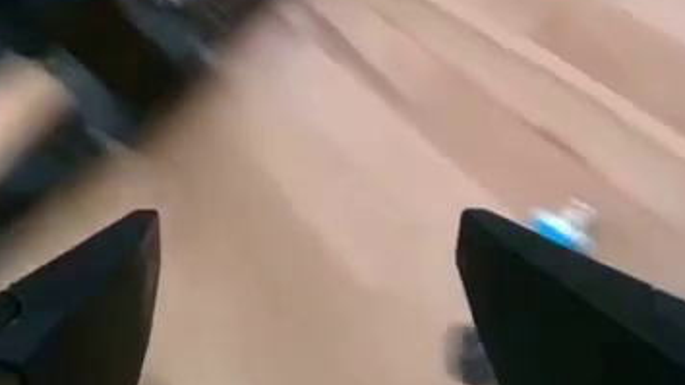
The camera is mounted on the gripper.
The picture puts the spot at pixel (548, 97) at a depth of 41.3 cm.
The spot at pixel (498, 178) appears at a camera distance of 40.3 cm.
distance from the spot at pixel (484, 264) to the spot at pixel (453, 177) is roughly 31.7 cm
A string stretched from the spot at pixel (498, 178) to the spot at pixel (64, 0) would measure 31.7 cm.
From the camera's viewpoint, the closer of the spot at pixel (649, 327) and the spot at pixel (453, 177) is the spot at pixel (649, 327).
